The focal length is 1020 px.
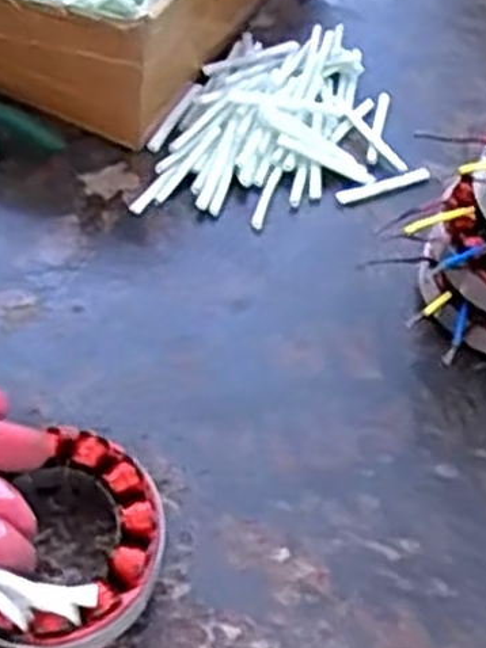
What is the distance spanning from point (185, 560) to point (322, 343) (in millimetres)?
128

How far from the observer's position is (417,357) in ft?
1.626

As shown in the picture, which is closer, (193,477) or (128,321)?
(193,477)

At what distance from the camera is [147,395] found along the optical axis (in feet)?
1.568

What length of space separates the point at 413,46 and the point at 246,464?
0.335 meters

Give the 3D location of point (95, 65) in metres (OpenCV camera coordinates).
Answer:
(-0.081, -0.141, 0.543)

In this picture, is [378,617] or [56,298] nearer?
[378,617]

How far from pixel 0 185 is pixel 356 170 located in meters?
0.199

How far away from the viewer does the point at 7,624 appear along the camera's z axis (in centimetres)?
38.4

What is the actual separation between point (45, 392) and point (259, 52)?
258mm

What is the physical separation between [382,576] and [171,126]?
275mm

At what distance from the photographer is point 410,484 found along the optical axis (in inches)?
18.22

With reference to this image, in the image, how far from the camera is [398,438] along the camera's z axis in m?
0.475

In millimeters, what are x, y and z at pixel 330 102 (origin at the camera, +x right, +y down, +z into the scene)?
(52, -131, 590)

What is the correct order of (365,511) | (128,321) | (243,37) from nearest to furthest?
(365,511) < (128,321) < (243,37)

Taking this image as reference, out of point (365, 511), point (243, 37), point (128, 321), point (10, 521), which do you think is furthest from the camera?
point (243, 37)

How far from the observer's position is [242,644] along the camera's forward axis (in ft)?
1.362

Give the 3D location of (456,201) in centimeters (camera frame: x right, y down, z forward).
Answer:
(10.2, -5.9, 48.3)

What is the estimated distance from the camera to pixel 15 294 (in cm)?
50.2

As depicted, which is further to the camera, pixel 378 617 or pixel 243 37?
pixel 243 37

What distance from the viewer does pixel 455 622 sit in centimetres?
42.8

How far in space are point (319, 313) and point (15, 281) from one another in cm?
15.3

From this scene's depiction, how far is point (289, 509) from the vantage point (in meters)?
0.451
